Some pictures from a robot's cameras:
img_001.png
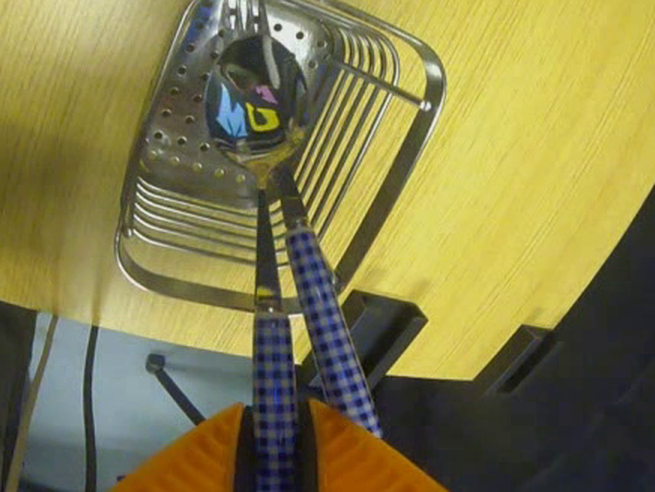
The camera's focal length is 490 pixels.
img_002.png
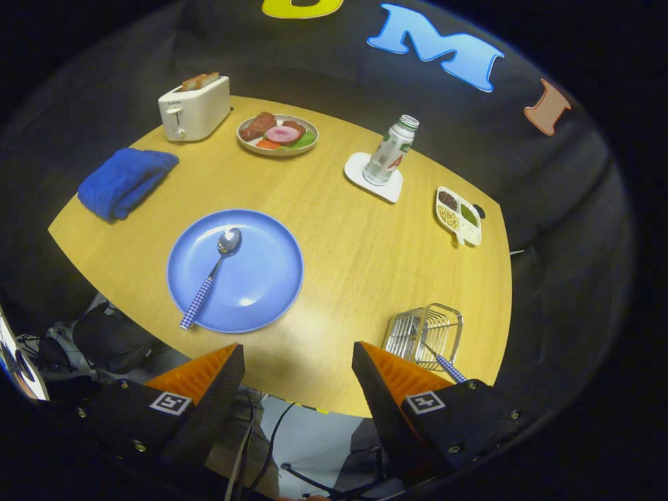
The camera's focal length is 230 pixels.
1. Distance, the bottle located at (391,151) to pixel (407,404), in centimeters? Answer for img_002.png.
Measured in 3D, the distance from the bottle located at (391,151) to pixel (407,404) is 43.5 centimeters.
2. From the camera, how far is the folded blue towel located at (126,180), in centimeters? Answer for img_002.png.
The camera's distance to the folded blue towel located at (126,180) comes out to 25.9 centimeters.
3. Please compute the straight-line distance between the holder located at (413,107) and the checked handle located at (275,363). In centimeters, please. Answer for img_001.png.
The straight-line distance between the holder located at (413,107) and the checked handle located at (275,363) is 17.0 centimeters.
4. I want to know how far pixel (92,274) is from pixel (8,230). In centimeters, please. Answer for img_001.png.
Taking depth into account, pixel (92,274) and pixel (8,230) are 5.4 centimeters apart.
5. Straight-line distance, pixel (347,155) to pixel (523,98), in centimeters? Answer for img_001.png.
Pixel (523,98) lies at a distance from pixel (347,155) of about 11.2 centimeters.
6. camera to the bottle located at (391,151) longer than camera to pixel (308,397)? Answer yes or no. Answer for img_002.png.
yes
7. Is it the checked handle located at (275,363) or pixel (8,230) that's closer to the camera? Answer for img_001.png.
Of the checked handle located at (275,363) and pixel (8,230), the one in front from the camera's view is the checked handle located at (275,363).
